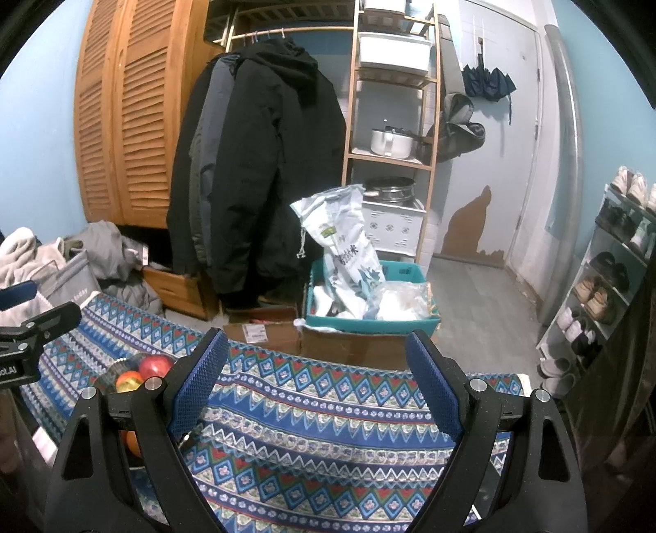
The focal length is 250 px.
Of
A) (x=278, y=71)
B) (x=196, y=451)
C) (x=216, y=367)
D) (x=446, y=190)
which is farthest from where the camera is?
(x=446, y=190)

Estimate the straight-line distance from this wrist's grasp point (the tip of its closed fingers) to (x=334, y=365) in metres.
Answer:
0.345

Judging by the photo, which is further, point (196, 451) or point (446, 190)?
point (446, 190)

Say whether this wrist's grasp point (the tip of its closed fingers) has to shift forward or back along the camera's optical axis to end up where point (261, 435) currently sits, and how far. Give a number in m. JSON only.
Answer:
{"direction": "forward", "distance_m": 0.190}

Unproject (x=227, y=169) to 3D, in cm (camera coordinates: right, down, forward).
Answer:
(-22.6, -24.2, 58.1)

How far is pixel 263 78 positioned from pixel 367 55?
32.3cm

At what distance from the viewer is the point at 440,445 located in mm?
309

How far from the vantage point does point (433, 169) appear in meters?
0.717

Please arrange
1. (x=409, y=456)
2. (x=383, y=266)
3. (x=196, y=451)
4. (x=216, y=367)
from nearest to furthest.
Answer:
(x=216, y=367) → (x=196, y=451) → (x=409, y=456) → (x=383, y=266)

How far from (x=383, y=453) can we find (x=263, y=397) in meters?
0.221

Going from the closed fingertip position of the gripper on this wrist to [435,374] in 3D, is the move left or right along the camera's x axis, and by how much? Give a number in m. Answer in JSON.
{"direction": "right", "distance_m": 0.041}

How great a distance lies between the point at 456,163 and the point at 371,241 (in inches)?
40.55

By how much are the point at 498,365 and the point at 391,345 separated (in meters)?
0.694

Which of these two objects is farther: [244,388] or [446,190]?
[446,190]

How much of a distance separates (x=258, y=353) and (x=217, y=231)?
0.350 metres

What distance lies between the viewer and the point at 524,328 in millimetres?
1035

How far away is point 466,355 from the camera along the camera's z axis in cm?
93.2

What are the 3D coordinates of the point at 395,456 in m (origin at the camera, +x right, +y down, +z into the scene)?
(0.124, 0.305, 0.304)

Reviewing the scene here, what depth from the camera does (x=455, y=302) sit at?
4.151 ft

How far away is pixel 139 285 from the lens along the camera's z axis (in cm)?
90.5

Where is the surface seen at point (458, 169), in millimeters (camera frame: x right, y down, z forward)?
(906, -611, 1354)

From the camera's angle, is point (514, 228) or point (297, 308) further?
point (514, 228)

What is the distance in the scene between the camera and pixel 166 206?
2.518ft

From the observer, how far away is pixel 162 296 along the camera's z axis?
989 millimetres

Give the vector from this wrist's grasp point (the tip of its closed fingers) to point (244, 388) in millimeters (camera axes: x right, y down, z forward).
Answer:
(-122, 169, 243)

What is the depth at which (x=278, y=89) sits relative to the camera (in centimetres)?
56.2

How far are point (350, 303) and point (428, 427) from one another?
1.256ft
